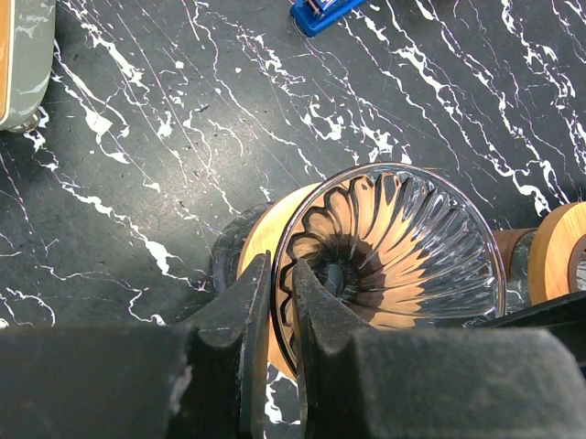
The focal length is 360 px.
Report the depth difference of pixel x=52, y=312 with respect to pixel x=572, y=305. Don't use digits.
twelve centimetres
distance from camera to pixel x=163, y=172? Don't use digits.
twenty-eight centimetres
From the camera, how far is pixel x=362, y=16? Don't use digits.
thirty-six centimetres
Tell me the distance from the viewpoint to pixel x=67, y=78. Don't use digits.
twenty-six centimetres
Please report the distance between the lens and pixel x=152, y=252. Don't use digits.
twenty-eight centimetres
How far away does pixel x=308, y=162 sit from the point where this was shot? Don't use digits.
thirty-three centimetres
